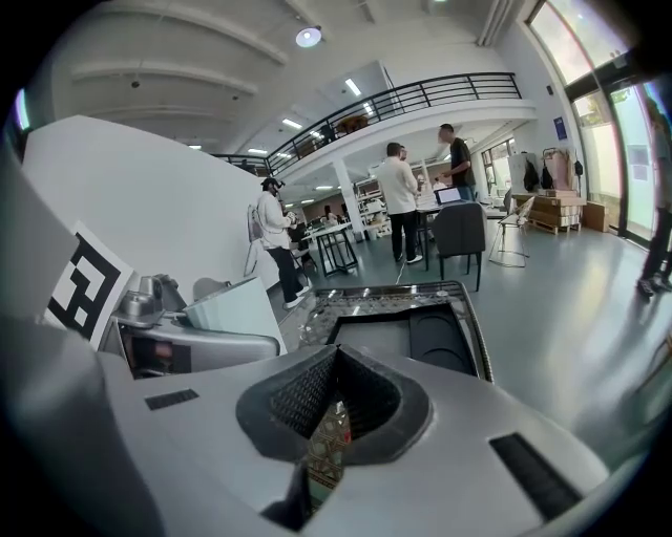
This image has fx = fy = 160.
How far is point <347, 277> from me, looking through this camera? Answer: 7.7 feet.
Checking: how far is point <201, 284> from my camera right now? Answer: 5.4 feet.
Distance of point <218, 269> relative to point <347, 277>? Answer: 6.1 feet.
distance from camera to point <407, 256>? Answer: 6.6 feet.
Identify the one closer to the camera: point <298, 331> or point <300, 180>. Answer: Point <298, 331>.
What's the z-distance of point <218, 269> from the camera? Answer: 6.3 feet.
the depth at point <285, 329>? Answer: 1.7 feet.
